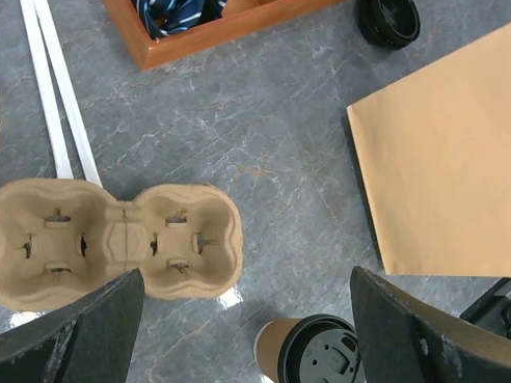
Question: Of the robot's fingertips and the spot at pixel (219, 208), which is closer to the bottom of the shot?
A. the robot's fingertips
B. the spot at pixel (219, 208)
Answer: A. the robot's fingertips

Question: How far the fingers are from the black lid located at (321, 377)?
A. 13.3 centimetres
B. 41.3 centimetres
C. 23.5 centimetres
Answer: C. 23.5 centimetres

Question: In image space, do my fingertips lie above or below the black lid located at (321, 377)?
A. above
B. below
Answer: A. above

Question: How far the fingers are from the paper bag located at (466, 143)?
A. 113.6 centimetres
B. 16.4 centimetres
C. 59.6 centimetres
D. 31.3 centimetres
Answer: D. 31.3 centimetres

